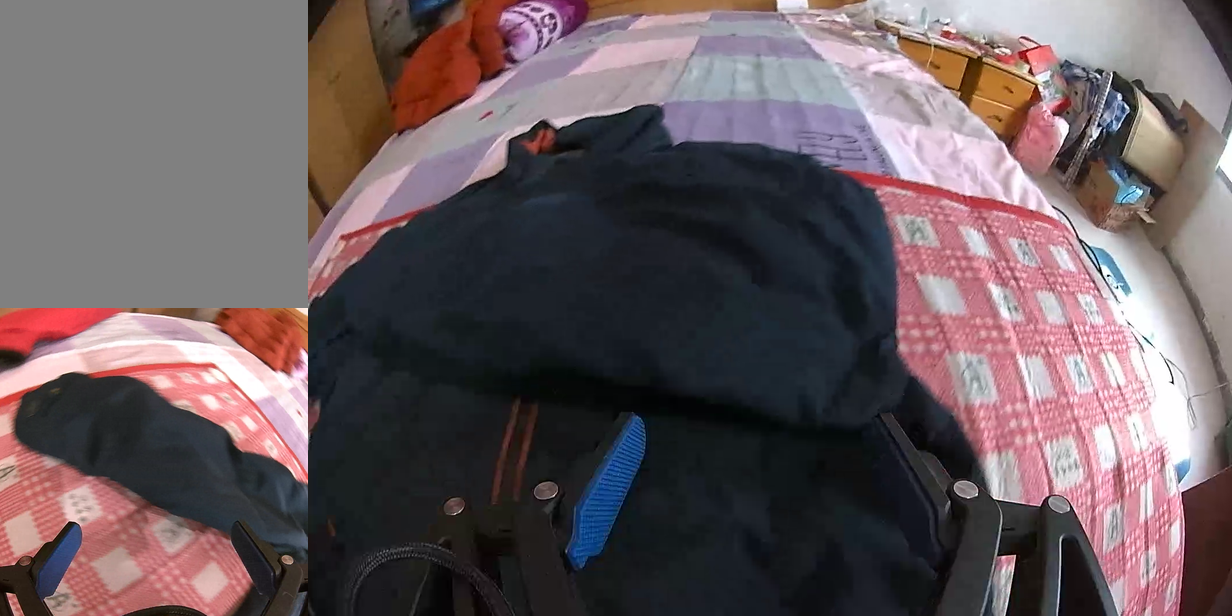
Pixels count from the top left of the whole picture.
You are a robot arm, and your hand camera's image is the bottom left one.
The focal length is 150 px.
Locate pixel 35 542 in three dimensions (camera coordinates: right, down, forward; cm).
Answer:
(-10.3, 6.8, 9.1)

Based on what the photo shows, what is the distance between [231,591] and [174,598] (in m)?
0.07

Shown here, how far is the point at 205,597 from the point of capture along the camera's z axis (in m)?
0.10

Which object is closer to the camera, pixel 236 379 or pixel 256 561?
pixel 256 561

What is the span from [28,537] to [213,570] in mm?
181

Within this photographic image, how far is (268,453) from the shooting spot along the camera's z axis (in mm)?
245

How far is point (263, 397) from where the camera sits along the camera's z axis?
37.8 centimetres

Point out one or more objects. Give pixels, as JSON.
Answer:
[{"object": "large dark navy garment", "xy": [147, 450]}, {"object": "red-and-white checked blanket", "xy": [36, 488]}, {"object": "red jacket", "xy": [12, 331]}]

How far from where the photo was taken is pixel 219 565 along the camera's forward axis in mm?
124

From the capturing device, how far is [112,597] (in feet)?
0.29

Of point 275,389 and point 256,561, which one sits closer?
point 256,561

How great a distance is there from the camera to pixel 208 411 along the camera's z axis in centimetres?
24.2

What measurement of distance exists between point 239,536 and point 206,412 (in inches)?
8.22

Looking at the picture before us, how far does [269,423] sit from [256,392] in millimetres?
147

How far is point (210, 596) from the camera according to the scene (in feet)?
0.35

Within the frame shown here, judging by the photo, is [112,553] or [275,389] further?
[275,389]

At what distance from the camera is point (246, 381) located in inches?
14.91

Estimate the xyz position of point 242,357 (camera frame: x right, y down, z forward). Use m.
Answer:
(0.405, -0.491, 0.510)
